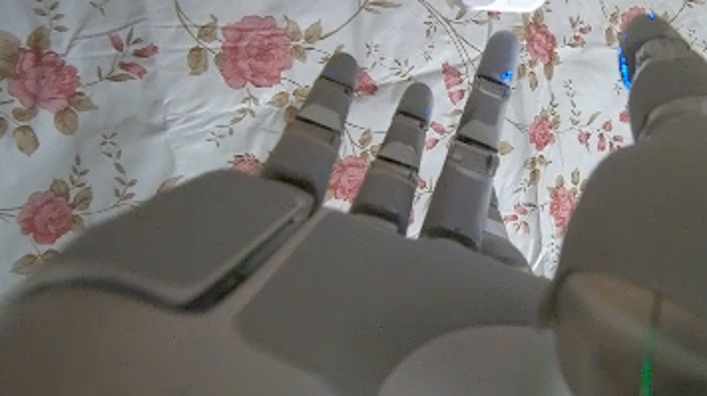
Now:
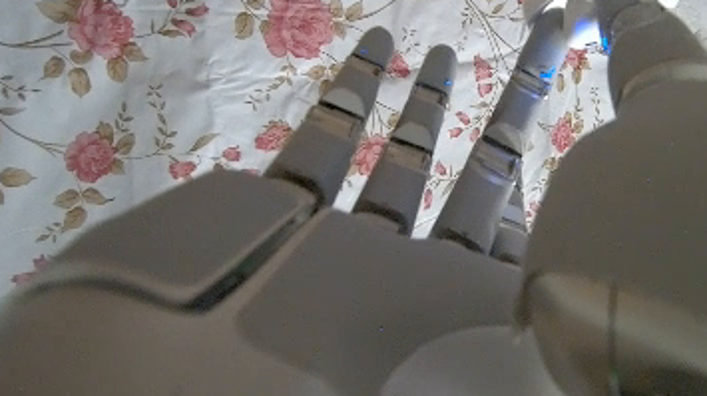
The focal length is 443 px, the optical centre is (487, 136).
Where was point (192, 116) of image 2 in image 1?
[151, 161]
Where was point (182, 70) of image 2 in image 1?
[136, 115]
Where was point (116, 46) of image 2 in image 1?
[62, 98]
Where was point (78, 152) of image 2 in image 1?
[33, 213]
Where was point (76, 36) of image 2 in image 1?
[17, 93]
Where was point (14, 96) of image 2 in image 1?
out of view
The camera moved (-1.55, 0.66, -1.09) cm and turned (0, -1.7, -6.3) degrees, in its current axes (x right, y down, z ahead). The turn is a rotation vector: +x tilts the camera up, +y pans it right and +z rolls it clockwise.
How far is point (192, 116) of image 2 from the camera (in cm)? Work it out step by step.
In image 1: (151, 161)
Lens distortion: small
With the camera's turn undone = (151, 161) rotated by (0, 1.7, 6.3) degrees = (171, 125)
Shift in x = 171 - 192 = -21 px
Pixels from centre = 171 - 487 = -316 px
Depth = (focal length × move right - pixels from centre × move ahead) / shift = (443 × (-1.55) - (-316) × (-1.09)) / (-21) = (-686.65 - 344.44) / (-21) = -1031.09 / (-21) = 49.1 cm
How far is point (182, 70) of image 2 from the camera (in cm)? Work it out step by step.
In image 1: (136, 115)
Lens distortion: small
With the camera's turn undone = (136, 115) rotated by (0, 1.7, 6.3) degrees = (161, 79)
Shift in x = 161 - 182 = -21 px
Pixels from centre = 161 - 487 = -326 px
Depth = (focal length × move right - pixels from centre × move ahead) / shift = (443 × (-1.55) - (-326) × (-1.09)) / (-21) = (-686.65 - 355.34) / (-21) = -1041.99 / (-21) = 49.6 cm
